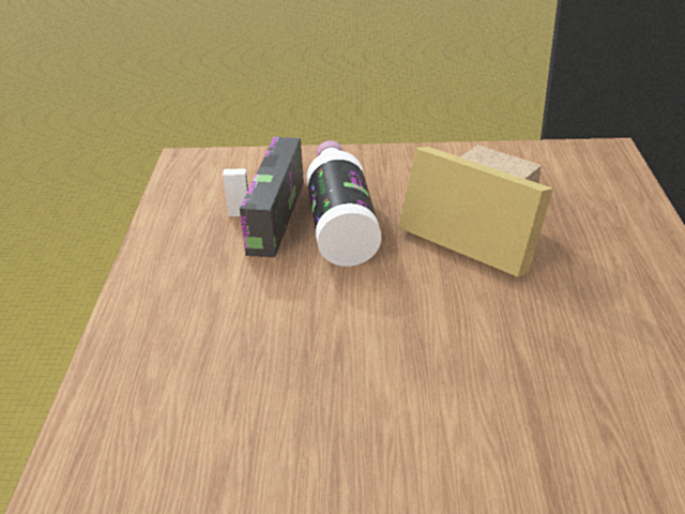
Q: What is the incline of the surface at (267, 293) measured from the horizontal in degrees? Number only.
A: 0
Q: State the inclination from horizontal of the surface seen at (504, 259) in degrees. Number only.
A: 70
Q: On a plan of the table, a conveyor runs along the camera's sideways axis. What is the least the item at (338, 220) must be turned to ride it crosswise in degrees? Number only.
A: 5
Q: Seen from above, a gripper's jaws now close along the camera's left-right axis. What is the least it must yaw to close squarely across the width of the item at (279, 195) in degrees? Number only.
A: 10
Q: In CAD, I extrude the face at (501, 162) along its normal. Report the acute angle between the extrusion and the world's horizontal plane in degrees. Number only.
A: 90
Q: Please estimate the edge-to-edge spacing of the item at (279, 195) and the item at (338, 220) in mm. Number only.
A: 13
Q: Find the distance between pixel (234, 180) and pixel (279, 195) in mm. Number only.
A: 62
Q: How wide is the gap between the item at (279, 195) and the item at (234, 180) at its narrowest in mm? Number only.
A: 13
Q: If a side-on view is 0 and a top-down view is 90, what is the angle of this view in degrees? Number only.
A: 35
